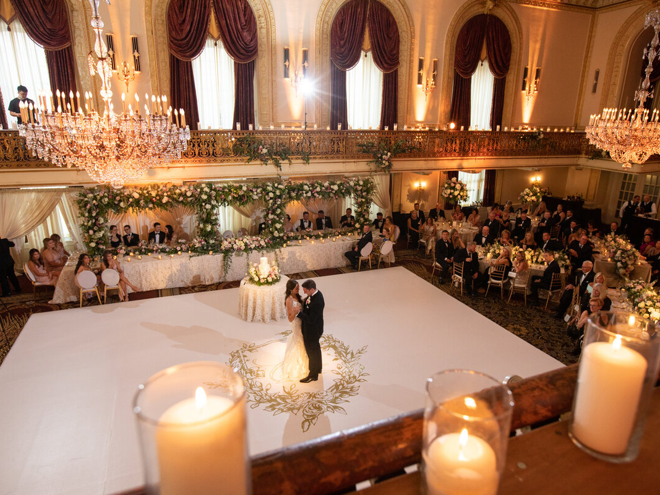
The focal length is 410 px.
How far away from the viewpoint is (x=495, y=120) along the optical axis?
16.8 metres

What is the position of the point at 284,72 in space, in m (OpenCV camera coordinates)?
(-1.42, -5.49, 13.03)

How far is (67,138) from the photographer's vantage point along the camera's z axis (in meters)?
6.39

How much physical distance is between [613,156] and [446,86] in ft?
23.2

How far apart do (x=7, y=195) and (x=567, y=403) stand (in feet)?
44.5

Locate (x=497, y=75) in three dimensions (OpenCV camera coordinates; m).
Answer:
(6.58, -6.76, 16.20)

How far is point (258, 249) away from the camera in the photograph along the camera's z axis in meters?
11.1

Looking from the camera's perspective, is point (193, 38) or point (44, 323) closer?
point (44, 323)

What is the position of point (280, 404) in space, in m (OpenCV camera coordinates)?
(-0.72, 2.29, 6.07)

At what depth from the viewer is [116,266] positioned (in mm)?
9470

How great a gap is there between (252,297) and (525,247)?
7.22m

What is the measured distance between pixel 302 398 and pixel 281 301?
8.75 feet

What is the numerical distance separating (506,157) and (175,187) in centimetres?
1176

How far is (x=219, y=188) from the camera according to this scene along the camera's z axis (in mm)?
10852

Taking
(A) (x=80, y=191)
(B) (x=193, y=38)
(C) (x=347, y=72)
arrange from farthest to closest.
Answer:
(C) (x=347, y=72) → (B) (x=193, y=38) → (A) (x=80, y=191)

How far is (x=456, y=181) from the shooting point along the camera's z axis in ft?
53.4

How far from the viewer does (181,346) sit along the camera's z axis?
7585 millimetres

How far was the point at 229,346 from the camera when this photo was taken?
7.62m

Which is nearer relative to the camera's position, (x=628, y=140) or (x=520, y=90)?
(x=628, y=140)

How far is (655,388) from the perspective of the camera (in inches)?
45.0

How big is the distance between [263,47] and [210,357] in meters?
9.75

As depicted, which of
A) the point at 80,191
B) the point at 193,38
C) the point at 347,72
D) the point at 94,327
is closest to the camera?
the point at 94,327

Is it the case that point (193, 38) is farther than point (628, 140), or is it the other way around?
point (193, 38)
